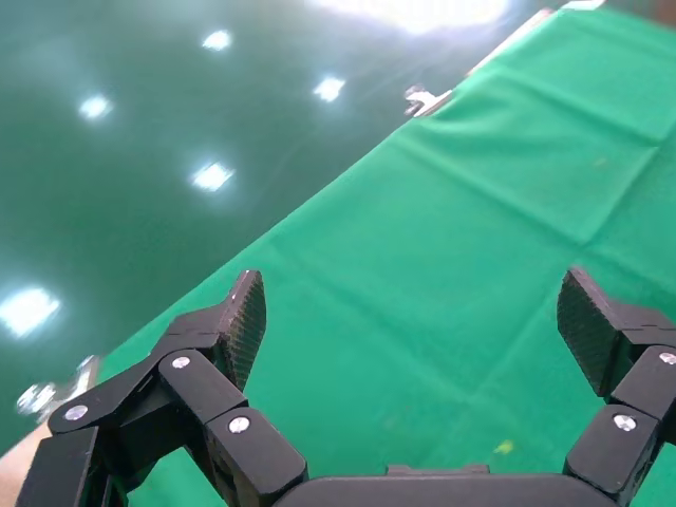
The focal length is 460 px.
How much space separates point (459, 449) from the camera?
1.454ft

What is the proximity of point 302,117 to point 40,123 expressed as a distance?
0.38 metres

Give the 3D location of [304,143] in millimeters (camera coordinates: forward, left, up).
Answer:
(701, 48, 166)

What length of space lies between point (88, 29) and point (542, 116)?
31.55 inches

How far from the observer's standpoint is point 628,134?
68.7cm

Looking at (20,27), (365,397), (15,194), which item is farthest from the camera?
(20,27)

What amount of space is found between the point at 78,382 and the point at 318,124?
0.47 meters

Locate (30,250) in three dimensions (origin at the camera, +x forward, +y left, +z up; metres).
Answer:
(0.593, 0.372, 0.003)

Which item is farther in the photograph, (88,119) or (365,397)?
(88,119)

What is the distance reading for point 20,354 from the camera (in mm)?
518

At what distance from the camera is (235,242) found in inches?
23.55

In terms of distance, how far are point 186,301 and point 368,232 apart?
0.23 meters

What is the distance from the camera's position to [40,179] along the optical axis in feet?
2.15

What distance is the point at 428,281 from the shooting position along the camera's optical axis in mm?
552

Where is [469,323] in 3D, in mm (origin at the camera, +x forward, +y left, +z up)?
(517, -152, -81)

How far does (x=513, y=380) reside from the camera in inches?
18.82

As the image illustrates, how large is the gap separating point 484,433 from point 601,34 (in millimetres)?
817

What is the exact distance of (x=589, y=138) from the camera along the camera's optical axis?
683 millimetres

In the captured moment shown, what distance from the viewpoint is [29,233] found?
606 mm

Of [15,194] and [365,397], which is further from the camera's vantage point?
[15,194]

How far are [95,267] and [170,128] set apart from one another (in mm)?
251

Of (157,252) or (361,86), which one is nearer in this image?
(157,252)

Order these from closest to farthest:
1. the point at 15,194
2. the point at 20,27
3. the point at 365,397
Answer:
the point at 365,397 < the point at 15,194 < the point at 20,27
